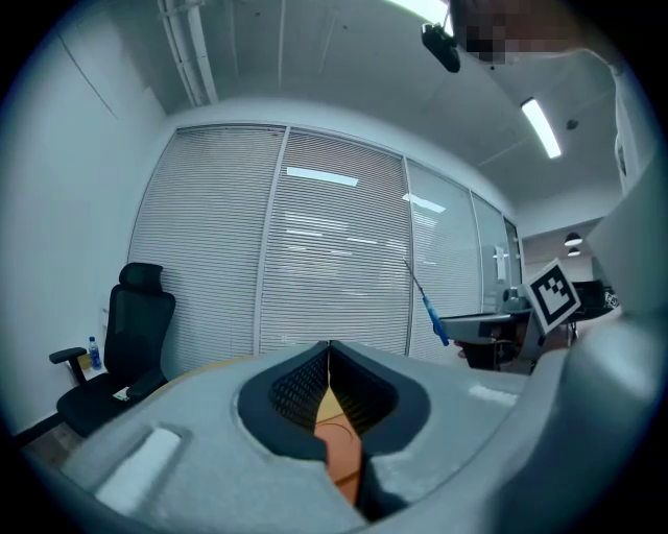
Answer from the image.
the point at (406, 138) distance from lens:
4.4 feet
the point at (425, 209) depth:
4.2 feet
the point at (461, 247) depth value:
4.5 feet
